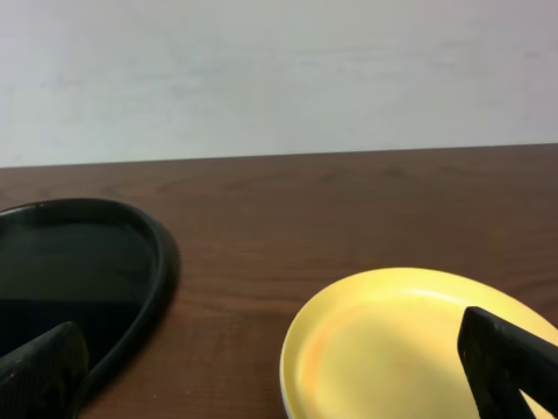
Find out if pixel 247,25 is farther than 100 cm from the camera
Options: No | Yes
No
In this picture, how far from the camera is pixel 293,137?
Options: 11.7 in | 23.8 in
23.8 in
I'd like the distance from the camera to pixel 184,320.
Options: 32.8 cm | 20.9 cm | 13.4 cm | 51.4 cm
32.8 cm
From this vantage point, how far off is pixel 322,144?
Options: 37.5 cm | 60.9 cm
60.9 cm
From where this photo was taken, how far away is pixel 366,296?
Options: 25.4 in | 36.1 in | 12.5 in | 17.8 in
12.5 in
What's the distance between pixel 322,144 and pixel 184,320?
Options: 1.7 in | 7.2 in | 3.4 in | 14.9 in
14.9 in
